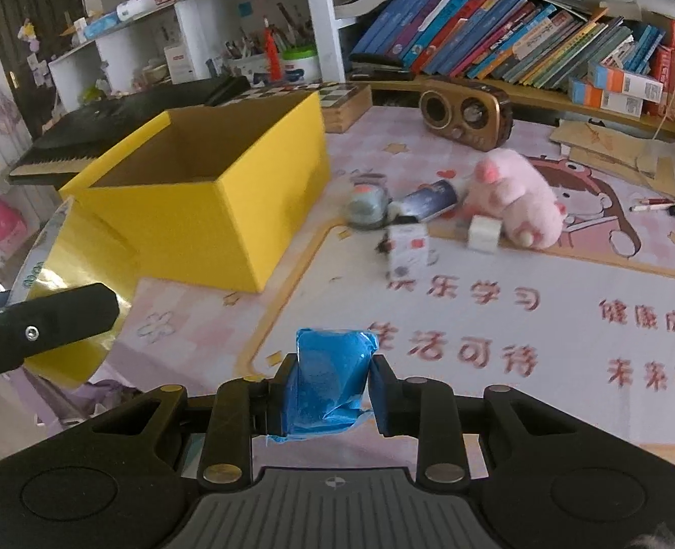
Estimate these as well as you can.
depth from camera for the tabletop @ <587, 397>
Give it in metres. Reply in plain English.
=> About 0.221 m from the camera.
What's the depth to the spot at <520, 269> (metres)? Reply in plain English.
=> About 0.321 m.
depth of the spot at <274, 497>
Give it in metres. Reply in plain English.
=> Looks like 0.051 m.
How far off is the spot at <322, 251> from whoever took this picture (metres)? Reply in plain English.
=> About 0.375 m.
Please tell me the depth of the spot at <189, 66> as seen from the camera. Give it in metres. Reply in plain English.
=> It's roughly 0.866 m from the lens.
